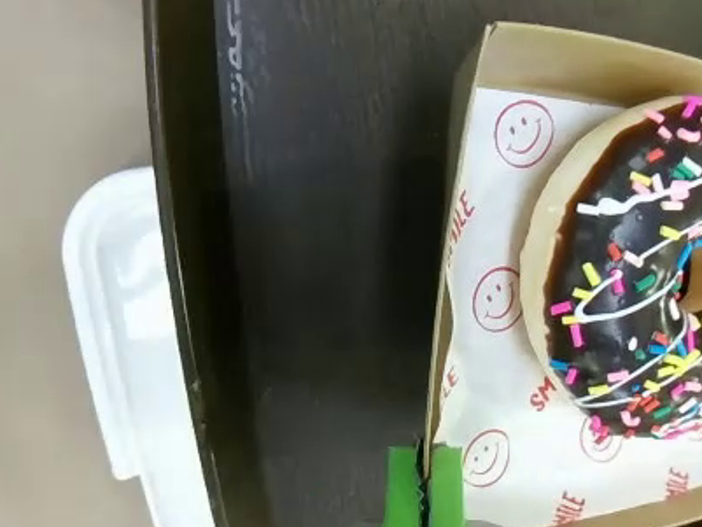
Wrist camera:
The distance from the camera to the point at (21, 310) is 13.6 inches.
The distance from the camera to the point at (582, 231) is 5.1 inches.
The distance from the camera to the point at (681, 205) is 5.2 inches.
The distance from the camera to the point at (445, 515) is 4.5 inches.
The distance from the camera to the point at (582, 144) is 5.3 inches.
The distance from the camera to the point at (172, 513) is 15.3 inches.
